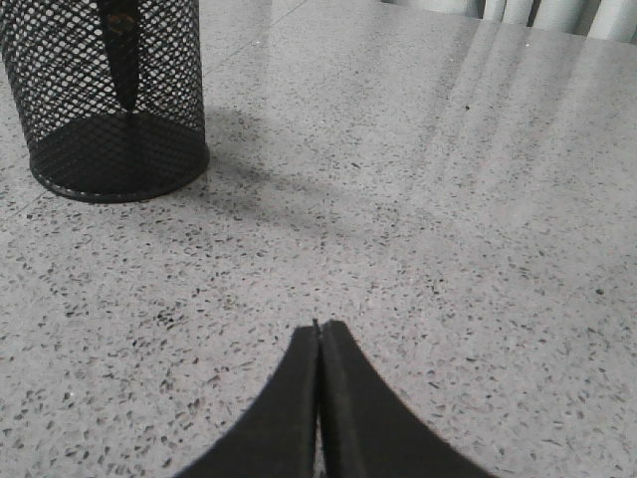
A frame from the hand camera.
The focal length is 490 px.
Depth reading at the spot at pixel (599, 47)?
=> The scene depth at the spot at pixel (599, 47) is 50.8 centimetres.
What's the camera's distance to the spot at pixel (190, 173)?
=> In camera coordinates, the spot at pixel (190, 173) has a depth of 24.2 centimetres.
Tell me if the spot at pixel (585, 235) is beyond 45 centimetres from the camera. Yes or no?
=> No
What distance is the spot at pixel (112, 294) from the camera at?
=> From the viewpoint of this photo, the spot at pixel (112, 294) is 17.8 centimetres away.
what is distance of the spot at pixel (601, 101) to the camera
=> From the viewpoint of this photo, the spot at pixel (601, 101) is 38.7 centimetres away.
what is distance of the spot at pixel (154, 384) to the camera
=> The range from the camera to the spot at pixel (154, 384) is 15.1 centimetres.
